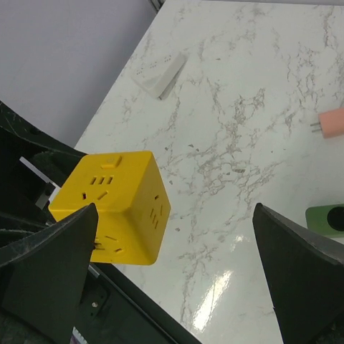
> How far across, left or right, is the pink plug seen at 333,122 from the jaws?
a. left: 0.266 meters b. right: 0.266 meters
b.
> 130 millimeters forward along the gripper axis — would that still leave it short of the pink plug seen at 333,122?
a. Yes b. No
a.
